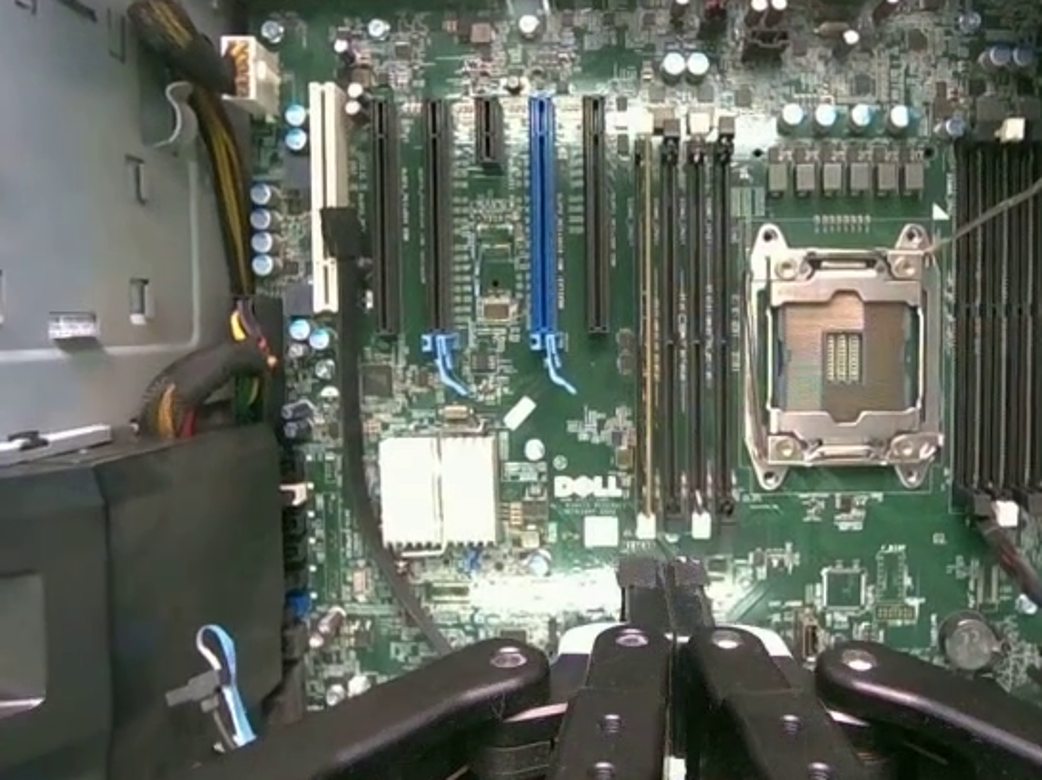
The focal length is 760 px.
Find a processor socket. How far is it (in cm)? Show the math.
Location: (844, 325)
Edges: (843, 249), (843, 465)
Size in the image = 465 - 249 = 216 px
Real size ~ 8.4 cm
Distance from the camera = focal length * real size / size in the image = 760 * 8.4 / 216 = 29.6 cm
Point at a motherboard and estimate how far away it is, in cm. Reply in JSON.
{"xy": [677, 308], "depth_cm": 29.4}
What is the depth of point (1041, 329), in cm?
29.2
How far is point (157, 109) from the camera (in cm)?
24.8
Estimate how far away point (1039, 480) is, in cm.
29.2
